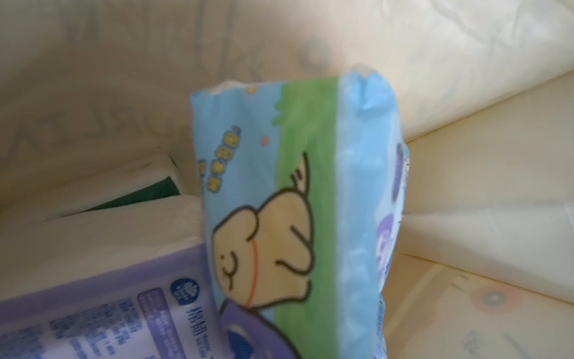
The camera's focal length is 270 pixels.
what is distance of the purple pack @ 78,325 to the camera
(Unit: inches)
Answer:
3.8
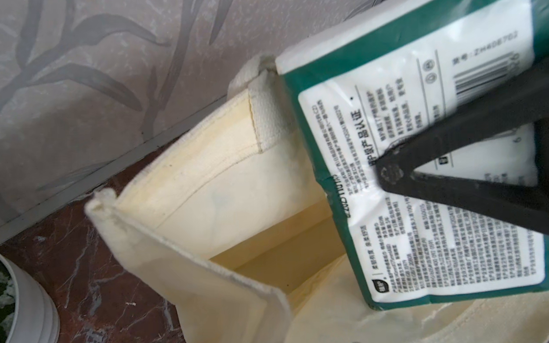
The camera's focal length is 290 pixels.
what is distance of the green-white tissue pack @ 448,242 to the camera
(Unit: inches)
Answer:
5.6
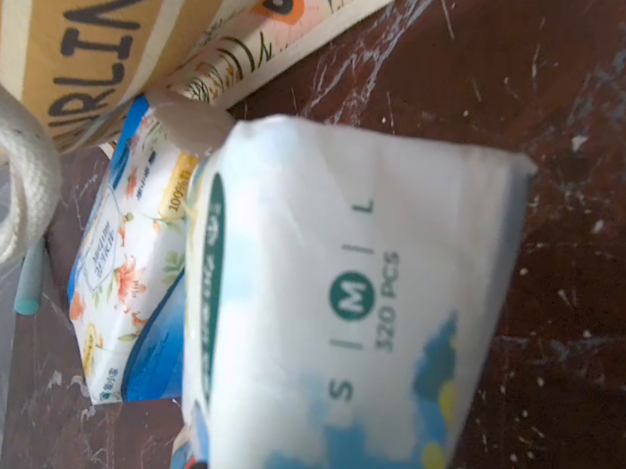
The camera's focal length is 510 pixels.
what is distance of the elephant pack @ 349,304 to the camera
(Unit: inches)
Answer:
2.8
